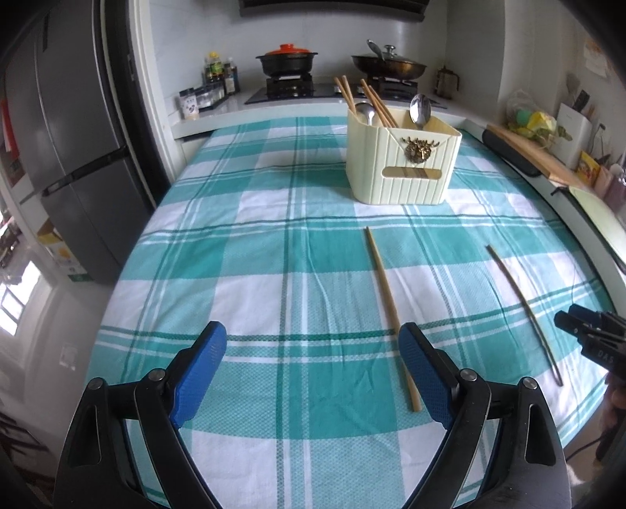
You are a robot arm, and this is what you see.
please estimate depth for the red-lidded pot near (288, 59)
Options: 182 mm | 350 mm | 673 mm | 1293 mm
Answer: 673 mm
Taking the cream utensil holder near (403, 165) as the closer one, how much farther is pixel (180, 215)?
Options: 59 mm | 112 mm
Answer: 59 mm
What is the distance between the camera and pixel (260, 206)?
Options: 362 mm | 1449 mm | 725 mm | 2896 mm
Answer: 362 mm
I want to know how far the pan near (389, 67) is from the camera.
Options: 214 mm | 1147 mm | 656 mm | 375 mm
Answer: 656 mm
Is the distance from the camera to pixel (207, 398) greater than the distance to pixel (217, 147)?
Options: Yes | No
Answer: No
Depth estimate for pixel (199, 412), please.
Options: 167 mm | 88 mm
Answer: 167 mm
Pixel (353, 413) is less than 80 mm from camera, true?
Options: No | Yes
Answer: No
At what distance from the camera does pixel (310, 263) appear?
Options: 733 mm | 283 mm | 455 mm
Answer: 283 mm
